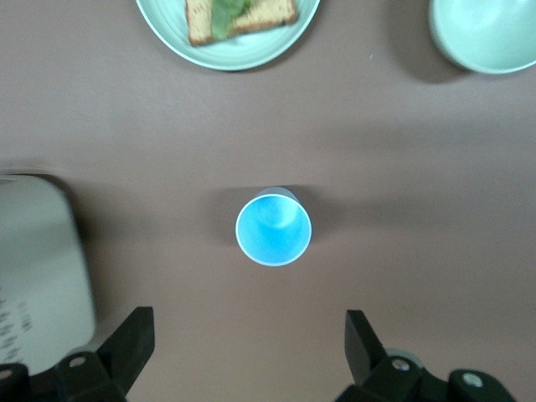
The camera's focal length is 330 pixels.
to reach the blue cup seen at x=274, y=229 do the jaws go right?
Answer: yes
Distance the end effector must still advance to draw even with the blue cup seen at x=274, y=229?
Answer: 25.3 cm
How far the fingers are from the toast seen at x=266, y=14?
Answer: 30.6 cm
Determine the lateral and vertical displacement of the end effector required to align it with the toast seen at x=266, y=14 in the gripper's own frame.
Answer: 0.6 cm right, 24.2 cm up
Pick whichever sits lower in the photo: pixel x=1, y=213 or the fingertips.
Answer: the fingertips
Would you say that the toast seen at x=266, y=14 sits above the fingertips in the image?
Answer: yes
